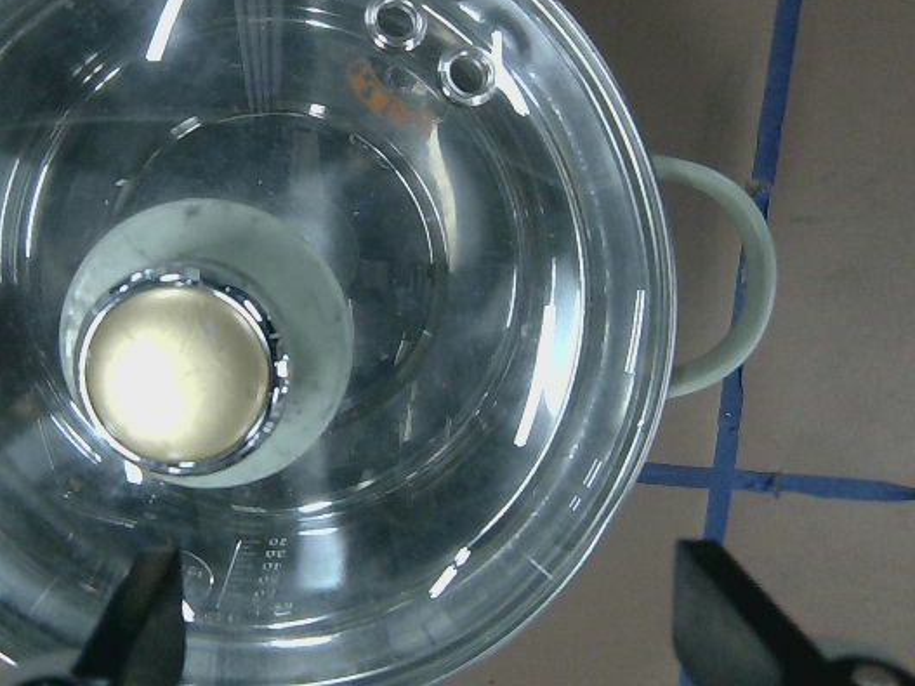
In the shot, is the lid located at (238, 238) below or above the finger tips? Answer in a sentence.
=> The lid located at (238, 238) appears above the finger tips in the shot.
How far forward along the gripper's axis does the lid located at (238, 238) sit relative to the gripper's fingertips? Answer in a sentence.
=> The lid located at (238, 238) lies ahead of the gripper tips, along the gripper axis, by 3.6cm.
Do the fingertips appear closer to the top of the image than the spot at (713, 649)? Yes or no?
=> Yes.
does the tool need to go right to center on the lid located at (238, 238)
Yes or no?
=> no
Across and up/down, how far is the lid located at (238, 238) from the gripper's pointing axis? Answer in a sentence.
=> The sideways and vertical offset from the gripper's axis to the lid located at (238, 238) is 4.1cm to the left and 6.1cm up.
